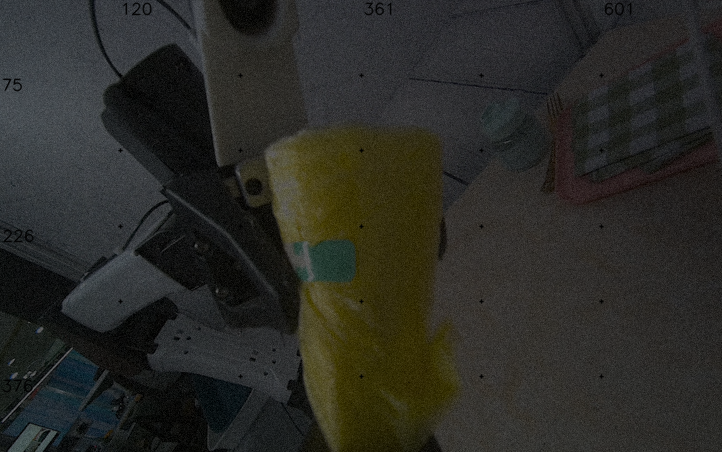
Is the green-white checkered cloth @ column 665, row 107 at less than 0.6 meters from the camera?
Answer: Yes.
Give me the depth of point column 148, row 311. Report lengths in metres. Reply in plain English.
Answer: Looking through the camera, point column 148, row 311 is about 0.38 meters away.
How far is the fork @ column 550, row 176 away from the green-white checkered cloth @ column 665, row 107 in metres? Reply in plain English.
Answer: The vector from the fork @ column 550, row 176 to the green-white checkered cloth @ column 665, row 107 has a length of 0.14 meters.
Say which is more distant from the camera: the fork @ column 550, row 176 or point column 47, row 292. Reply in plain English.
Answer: Between the fork @ column 550, row 176 and point column 47, row 292, the more distant from the lens is point column 47, row 292.
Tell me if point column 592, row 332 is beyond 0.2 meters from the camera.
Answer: Yes.
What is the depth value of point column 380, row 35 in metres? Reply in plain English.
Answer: The estimated depth of point column 380, row 35 from the camera is 0.56 meters.
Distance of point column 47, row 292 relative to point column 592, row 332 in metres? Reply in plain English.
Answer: The 3D distance between point column 592, row 332 and point column 47, row 292 comes to 0.91 meters.
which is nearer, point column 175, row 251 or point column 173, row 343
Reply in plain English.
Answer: Of point column 175, row 251 and point column 173, row 343, nearest the camera position is point column 175, row 251.
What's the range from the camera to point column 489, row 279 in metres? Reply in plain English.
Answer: The estimated depth of point column 489, row 279 from the camera is 0.44 meters.
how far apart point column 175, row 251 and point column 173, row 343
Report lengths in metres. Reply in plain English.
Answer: Taking depth into account, point column 175, row 251 and point column 173, row 343 are 0.18 meters apart.
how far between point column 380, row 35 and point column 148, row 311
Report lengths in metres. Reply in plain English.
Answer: Taking depth into account, point column 380, row 35 and point column 148, row 311 are 0.56 meters apart.
